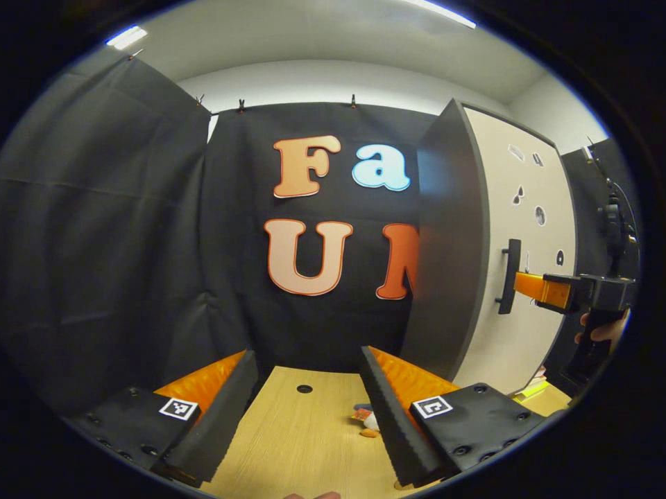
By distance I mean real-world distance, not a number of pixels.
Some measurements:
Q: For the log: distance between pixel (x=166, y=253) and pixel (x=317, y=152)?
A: around 29.6 inches
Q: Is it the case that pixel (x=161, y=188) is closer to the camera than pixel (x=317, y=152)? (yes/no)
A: yes
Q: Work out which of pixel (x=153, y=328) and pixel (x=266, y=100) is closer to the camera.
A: pixel (x=153, y=328)
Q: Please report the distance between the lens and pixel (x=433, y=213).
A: around 22.2 inches
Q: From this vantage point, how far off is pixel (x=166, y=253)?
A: around 24.2 inches
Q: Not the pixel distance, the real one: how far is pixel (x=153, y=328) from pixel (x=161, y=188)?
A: around 22.1 inches
